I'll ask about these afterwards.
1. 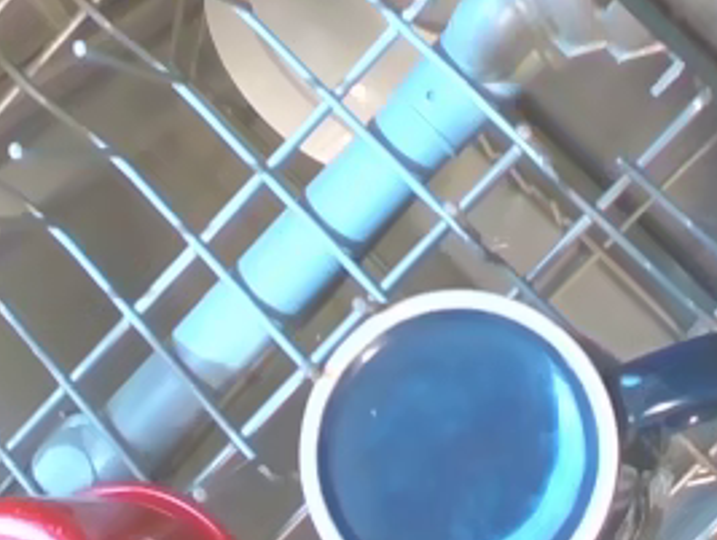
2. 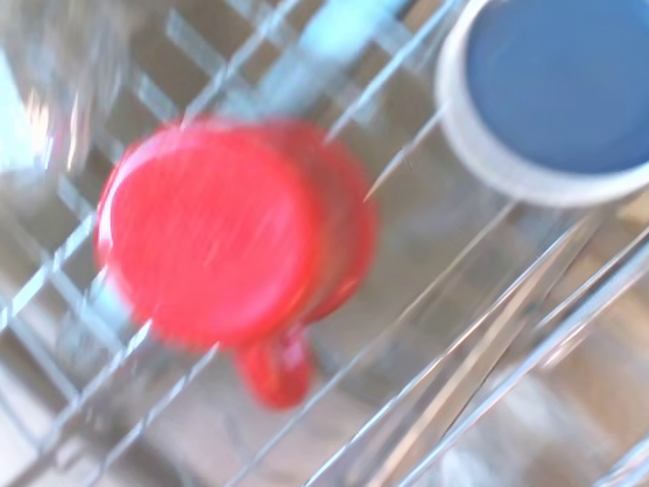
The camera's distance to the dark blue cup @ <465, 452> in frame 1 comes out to 41 centimetres.
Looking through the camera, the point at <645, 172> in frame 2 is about 25 centimetres away.
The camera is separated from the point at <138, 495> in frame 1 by 48 centimetres.
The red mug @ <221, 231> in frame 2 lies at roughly 26 centimetres from the camera.
